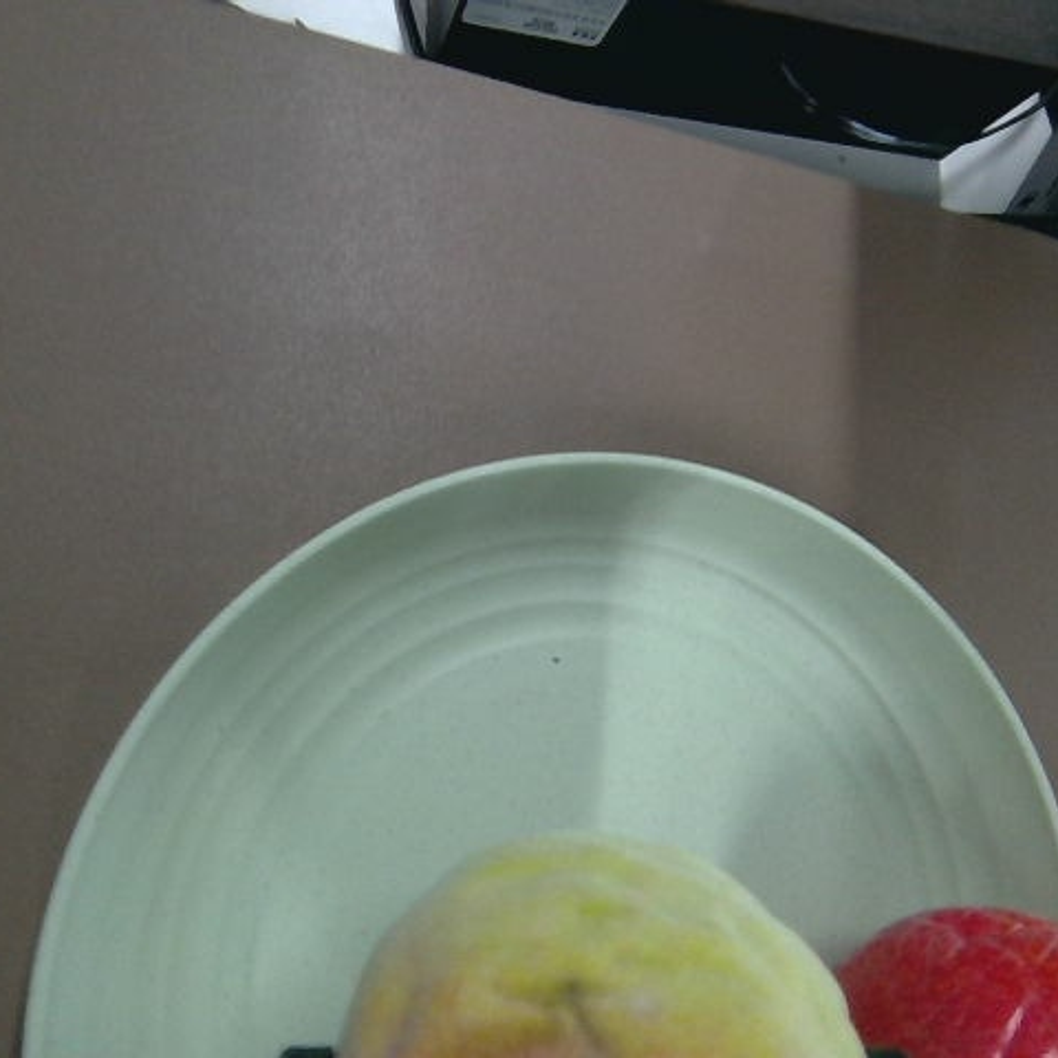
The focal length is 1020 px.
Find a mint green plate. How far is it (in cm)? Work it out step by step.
Location: (627, 644)
Endpoints: (86, 809), (982, 662)
Span in pixels = √((982 − 86)² + (809 − 662)²) = 908 px
Actual span ≈ 19.8 cm
Distance from the camera = focal length × actual span ÷ span in pixels = 1020 × 19.8 ÷ 908 = 22.2 cm
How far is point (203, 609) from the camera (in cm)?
22.1
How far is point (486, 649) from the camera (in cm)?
23.1
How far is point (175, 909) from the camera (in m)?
0.195
